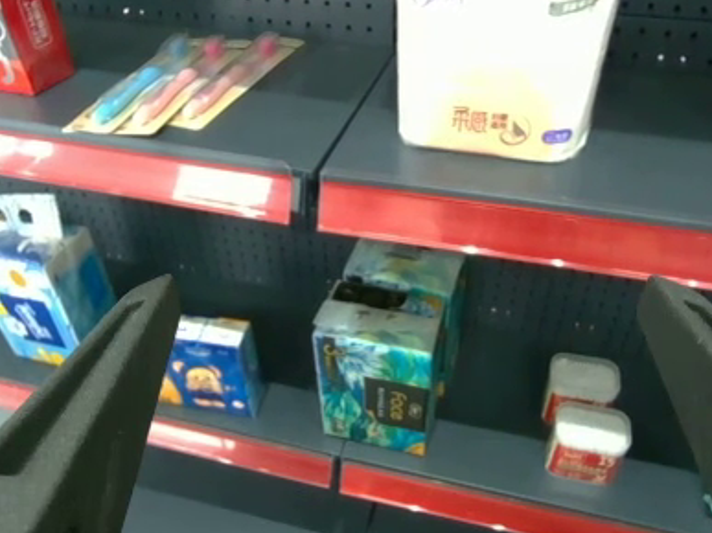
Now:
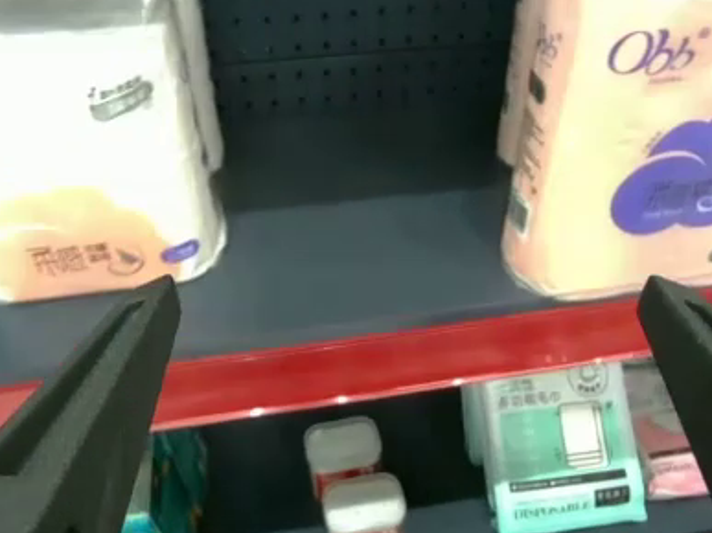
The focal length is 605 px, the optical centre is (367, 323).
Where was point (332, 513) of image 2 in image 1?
[561, 425]
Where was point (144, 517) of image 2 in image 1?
[428, 356]
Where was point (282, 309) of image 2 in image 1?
[627, 197]
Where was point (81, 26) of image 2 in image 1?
out of view
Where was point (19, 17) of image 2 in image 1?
out of view
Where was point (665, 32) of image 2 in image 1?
out of view
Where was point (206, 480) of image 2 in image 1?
[453, 372]
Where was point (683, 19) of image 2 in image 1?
out of view
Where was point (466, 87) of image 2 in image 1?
out of view
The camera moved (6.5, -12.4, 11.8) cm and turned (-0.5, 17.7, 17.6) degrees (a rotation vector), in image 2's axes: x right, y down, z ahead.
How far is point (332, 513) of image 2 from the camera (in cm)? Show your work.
Match in image 1: (561, 425)
Lens distortion: small
Corrected for the turn = (561, 425) rotated by (0.5, -17.7, -17.6) degrees = (390, 382)
Parallax in y = 382 - 513 = -131 px
Pixels from centre = 382 - 323 = 59 px
Depth = (focal length * move down - pixels from centre * move ahead) / parallax = (605 * (-12.4) - 59 * 11.8) / (-131) = (-7502 - 696.2) / (-131) = -8198.2 / (-131) = 62.6 cm
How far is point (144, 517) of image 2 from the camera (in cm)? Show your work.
Match in image 1: (428, 356)
Lens distortion: small
Corrected for the turn = (428, 356) rotated by (0.5, -17.7, -17.6) degrees = (249, 360)
Parallax in y = 360 - 517 = -157 px
Pixels from centre = 360 - 323 = 37 px
Depth = (focal length * move down - pixels from centre * move ahead) / parallax = (605 * (-12.4) - 37 * 11.8) / (-157) = (-7502 - 436.6) / (-157) = -7938.6 / (-157) = 50.6 cm
